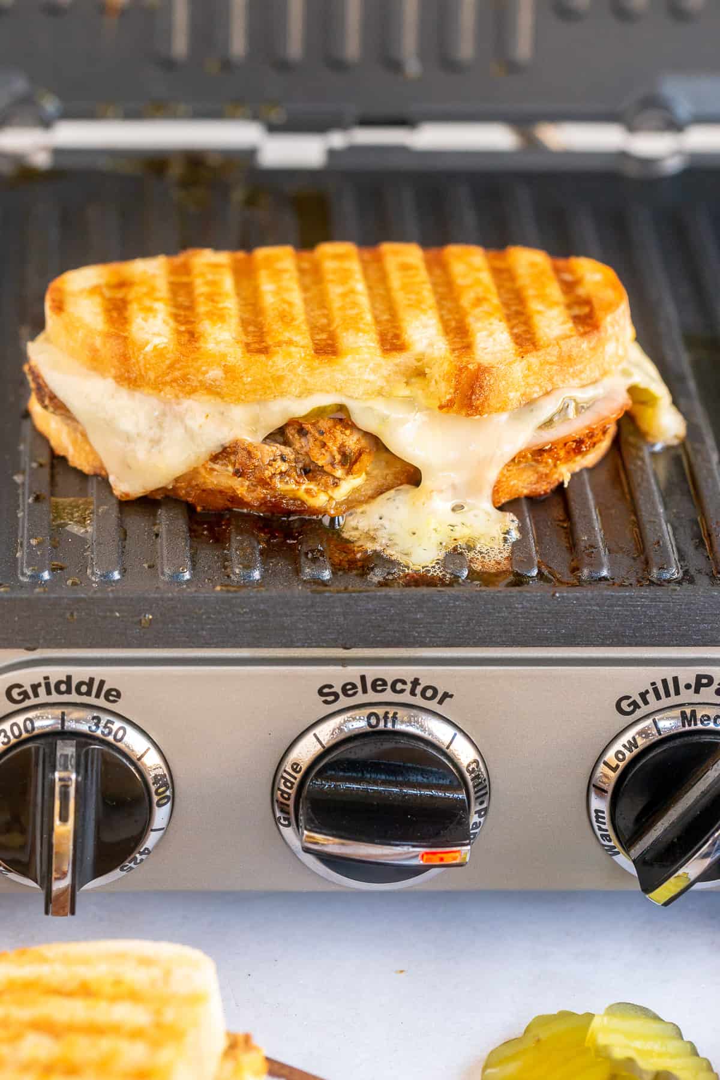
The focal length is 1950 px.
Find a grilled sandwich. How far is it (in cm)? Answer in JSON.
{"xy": [344, 383], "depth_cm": 45.0}
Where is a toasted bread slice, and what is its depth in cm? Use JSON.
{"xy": [378, 476], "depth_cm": 45.9}
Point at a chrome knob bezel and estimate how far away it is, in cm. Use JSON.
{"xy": [362, 727], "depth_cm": 43.3}
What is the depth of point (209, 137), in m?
0.574
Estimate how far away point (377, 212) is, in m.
0.566
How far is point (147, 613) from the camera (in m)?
0.421
